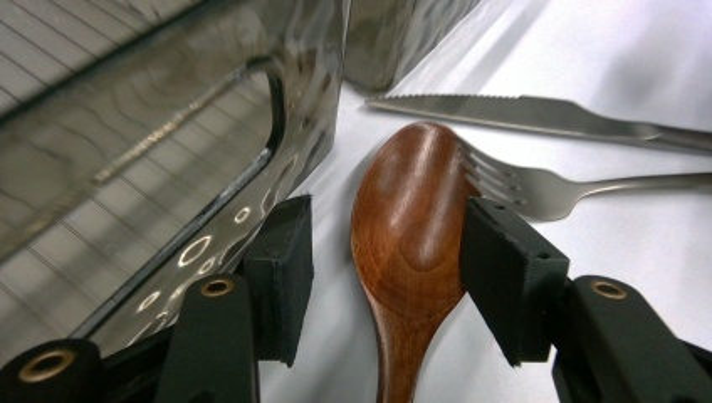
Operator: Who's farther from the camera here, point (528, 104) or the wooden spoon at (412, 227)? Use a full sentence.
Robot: Of point (528, 104) and the wooden spoon at (412, 227), the more remote from the camera is point (528, 104).
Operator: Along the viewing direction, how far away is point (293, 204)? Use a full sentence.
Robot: From the viewpoint of this photo, point (293, 204) is 9.3 centimeters away.
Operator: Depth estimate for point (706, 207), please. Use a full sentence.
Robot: The distance between the lens and point (706, 207) is 14.5 centimeters.
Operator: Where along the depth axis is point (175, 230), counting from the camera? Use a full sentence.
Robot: Seen from the camera, point (175, 230) lies at a depth of 11.5 centimeters.
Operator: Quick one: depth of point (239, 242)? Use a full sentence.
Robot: From where the picture was taken, point (239, 242) is about 10.7 centimeters away.
